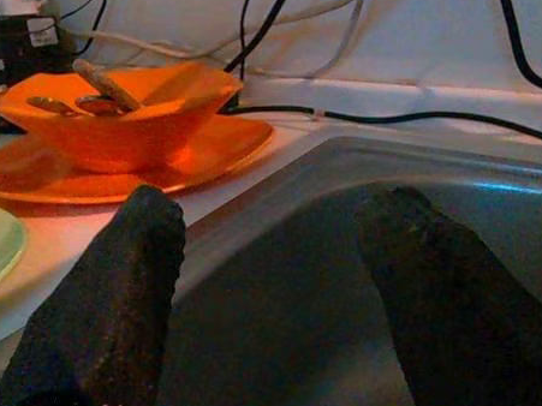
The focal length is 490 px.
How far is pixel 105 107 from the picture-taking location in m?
0.280

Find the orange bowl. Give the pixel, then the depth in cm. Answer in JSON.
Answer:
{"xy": [117, 120], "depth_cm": 28.4}

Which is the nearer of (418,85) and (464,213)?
(464,213)

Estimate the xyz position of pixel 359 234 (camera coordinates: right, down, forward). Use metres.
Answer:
(0.019, 0.007, 0.104)

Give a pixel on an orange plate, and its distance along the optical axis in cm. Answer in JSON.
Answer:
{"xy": [220, 151], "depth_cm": 35.9}

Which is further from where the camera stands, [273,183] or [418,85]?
[418,85]

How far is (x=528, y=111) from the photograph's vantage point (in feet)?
1.250

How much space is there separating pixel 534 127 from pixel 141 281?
0.386 meters

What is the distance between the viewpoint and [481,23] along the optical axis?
1.242ft

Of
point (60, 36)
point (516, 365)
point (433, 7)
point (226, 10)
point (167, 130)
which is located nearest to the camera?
point (516, 365)

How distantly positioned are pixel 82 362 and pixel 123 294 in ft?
0.036

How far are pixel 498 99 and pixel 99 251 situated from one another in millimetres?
390

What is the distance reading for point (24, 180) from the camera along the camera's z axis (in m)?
0.331

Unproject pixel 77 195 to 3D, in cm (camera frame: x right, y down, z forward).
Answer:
(-12.4, -0.5, 30.2)

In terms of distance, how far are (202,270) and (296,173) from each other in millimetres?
131

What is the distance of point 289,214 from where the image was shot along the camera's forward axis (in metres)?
0.301

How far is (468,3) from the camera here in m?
0.376

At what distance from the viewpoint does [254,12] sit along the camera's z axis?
46.3 cm

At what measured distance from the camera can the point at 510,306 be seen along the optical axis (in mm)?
69
